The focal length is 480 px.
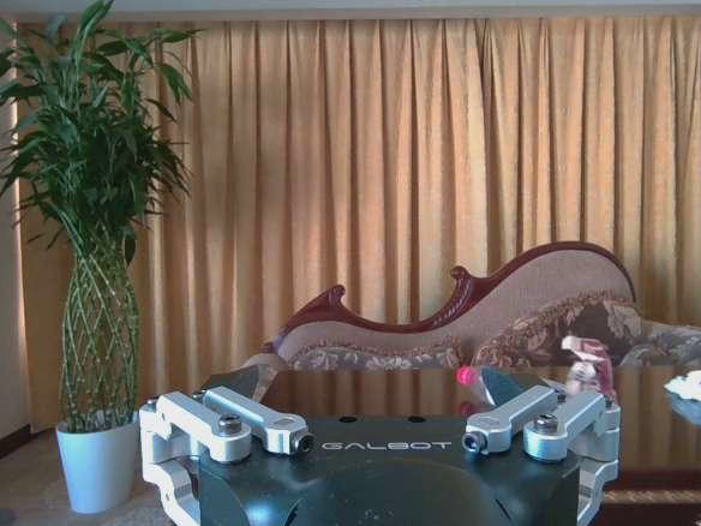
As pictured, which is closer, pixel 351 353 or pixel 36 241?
pixel 351 353

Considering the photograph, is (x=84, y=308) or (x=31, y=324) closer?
(x=84, y=308)

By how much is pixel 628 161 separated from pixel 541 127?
0.537m

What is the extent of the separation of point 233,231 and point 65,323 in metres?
1.010

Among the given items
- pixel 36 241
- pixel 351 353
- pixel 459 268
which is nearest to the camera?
pixel 351 353

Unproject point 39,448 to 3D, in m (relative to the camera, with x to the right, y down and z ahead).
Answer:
(-1.692, 1.008, 2.527)

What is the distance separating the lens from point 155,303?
8.709 feet

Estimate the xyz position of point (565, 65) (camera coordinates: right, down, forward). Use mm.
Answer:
(1237, -1135, 2709)

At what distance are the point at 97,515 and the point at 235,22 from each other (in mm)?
2519

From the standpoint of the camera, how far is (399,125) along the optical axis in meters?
2.667

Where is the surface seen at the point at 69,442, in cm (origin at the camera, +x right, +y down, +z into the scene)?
(-113.2, 72.2, 187.3)

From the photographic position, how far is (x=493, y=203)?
269.8 centimetres

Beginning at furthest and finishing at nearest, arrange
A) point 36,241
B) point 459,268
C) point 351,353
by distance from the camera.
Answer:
point 36,241
point 459,268
point 351,353

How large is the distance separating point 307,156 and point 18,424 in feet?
7.248

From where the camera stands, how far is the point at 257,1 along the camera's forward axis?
2.347 m

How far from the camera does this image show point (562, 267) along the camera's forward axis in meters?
2.119

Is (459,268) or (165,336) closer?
(459,268)

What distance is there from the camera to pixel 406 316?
2.696 m

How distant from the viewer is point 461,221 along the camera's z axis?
2670mm

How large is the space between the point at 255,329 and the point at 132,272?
2.509 ft

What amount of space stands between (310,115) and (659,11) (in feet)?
6.632

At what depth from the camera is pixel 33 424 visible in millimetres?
2685

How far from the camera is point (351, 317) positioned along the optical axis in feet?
7.023
